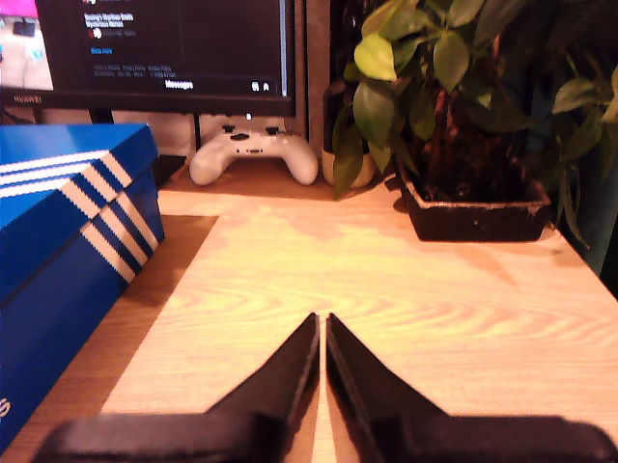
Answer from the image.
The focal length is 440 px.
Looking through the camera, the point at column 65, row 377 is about two hundred eighty-eight millimetres away.
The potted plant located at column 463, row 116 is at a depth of four hundred twenty-five millimetres.
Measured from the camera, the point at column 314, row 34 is five hundred six millimetres away.
